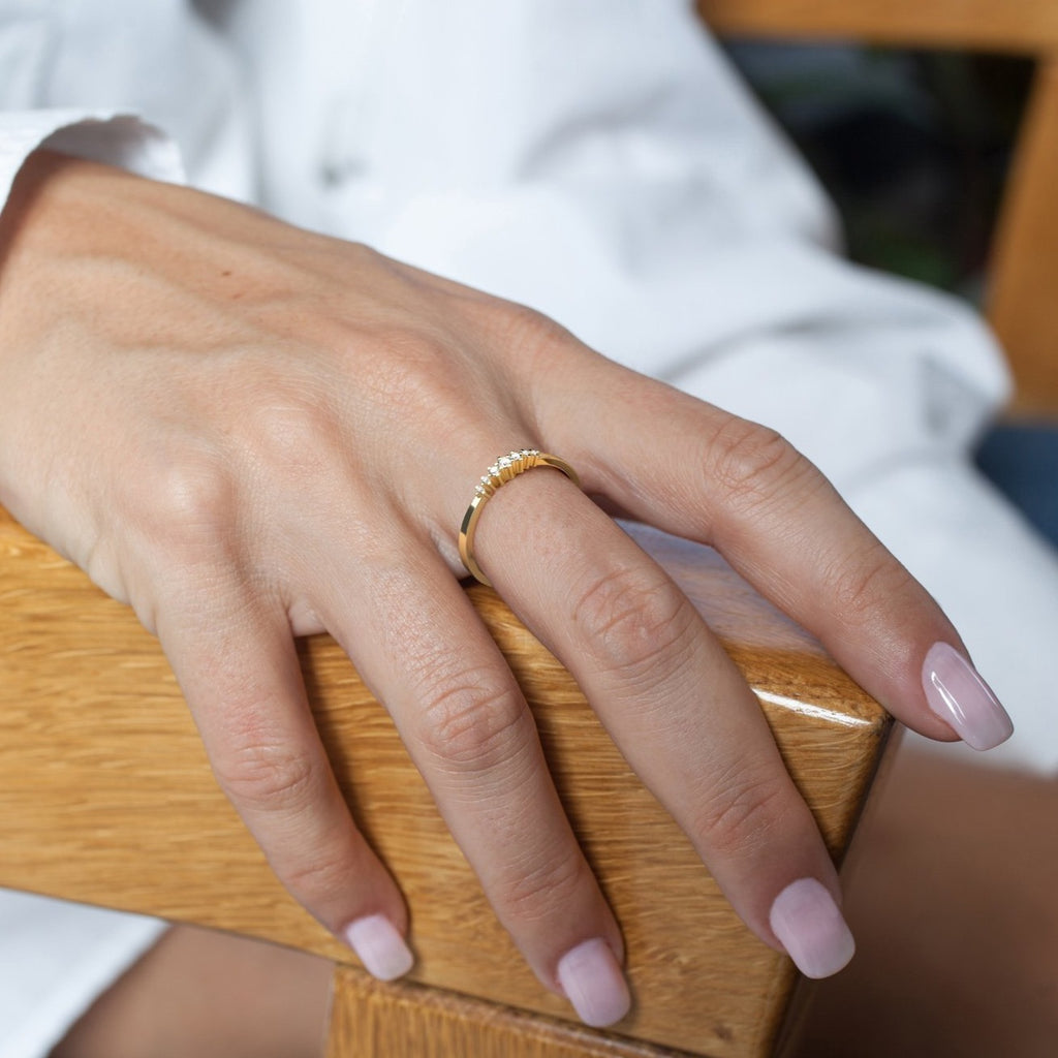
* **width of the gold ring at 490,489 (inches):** 0.7
